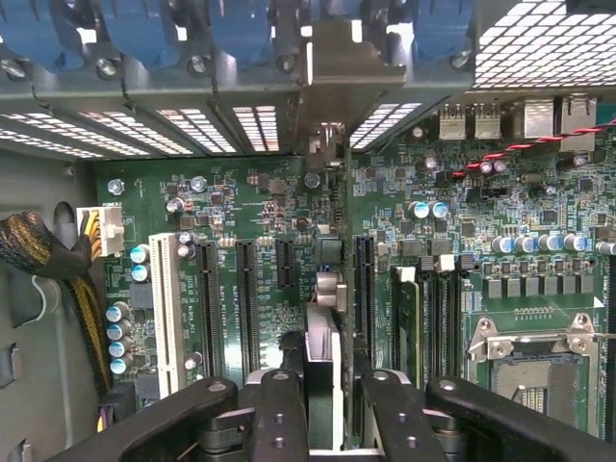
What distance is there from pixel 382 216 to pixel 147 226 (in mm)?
122

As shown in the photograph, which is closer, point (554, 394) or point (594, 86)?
point (594, 86)

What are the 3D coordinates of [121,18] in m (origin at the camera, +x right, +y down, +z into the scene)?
(-0.035, -0.041, 0.070)

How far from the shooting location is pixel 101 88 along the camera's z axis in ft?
0.28

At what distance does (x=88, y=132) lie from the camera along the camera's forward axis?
12.3 centimetres

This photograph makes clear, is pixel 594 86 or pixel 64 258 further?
pixel 594 86

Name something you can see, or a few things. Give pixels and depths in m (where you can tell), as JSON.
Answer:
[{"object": "gpu", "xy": [321, 362]}, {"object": "computer case", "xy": [192, 119], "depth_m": 0.113}, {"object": "green motherboard", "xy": [461, 241], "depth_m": 0.204}]

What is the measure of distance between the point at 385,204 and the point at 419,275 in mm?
41

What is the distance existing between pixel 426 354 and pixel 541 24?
16.1 cm

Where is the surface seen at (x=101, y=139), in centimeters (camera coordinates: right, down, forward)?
(-7.4, -3.5, 13.6)

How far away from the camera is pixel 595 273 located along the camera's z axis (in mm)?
209

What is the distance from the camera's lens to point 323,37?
0.08 metres

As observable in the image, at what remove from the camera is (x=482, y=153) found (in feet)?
0.65

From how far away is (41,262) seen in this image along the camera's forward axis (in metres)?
0.13

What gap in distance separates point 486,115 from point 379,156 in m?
0.06

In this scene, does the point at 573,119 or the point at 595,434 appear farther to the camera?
the point at 595,434

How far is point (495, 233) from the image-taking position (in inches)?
8.06

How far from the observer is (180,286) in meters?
0.20
